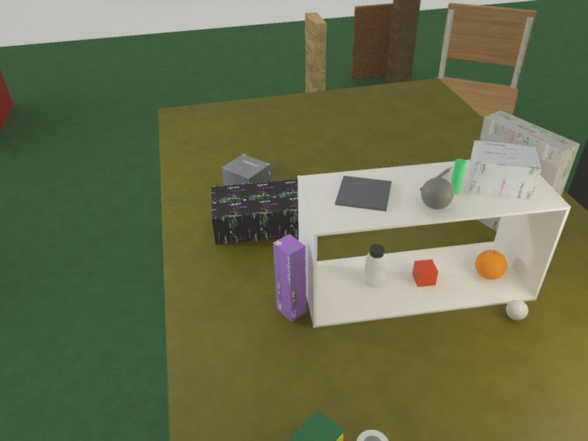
the bottle at 375,267 observed depth: 1.07m
distance to the box at 245,171 minus distance to the tile at 364,193: 0.39m
depth to the spot at pixel 44,411: 1.82m
farther-by the spot at pixel 290,199 vs the spot at pixel 414,181: 0.23m
camera-nearest of the spot at pixel 313,31 and the spot at pixel 295,231: the spot at pixel 295,231
measured depth of the spot at pixel 268,191: 1.27m
estimated depth of the spot at pixel 215,206: 1.23m
